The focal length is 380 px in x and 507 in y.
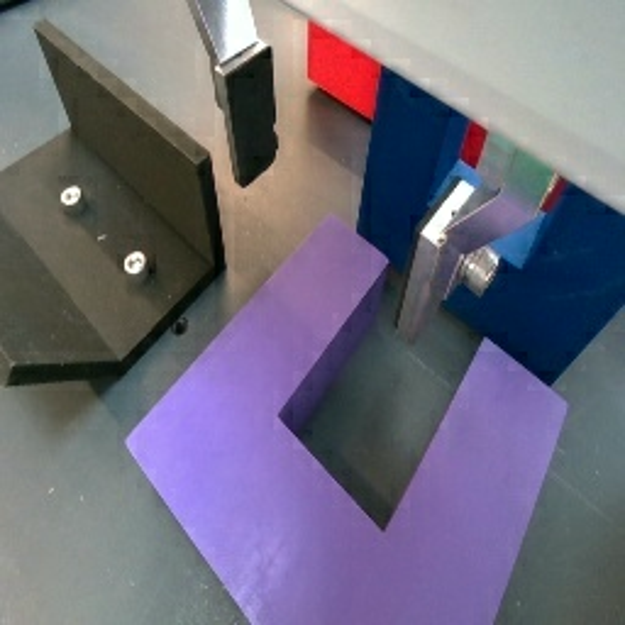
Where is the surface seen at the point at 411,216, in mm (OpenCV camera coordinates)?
(45, -31, 163)

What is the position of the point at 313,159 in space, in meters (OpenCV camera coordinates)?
(0.005, -0.066, 0.220)

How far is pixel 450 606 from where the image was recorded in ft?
0.314

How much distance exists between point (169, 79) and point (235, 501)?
22.7cm

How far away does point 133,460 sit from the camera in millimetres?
140

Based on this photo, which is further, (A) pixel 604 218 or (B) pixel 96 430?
(B) pixel 96 430

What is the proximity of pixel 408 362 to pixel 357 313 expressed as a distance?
0.034 m

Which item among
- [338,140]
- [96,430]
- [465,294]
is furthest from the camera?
[338,140]

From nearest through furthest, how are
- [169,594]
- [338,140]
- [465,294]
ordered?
[169,594] < [465,294] < [338,140]

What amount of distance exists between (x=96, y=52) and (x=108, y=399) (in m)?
0.211

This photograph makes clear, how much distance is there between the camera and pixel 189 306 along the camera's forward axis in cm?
17.1

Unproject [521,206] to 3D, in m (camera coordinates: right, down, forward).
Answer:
(0.053, -0.019, 0.093)

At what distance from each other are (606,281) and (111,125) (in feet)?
0.670

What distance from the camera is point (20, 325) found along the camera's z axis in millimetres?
128

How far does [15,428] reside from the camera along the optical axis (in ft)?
0.471

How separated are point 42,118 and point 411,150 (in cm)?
22.1

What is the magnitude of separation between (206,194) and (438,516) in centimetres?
11.7

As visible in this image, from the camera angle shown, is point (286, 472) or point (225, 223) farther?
point (225, 223)

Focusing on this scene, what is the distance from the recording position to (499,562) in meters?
0.101

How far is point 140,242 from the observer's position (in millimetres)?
178

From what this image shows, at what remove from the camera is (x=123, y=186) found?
0.195m

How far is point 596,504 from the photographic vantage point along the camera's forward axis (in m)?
0.139

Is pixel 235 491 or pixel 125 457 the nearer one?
pixel 235 491
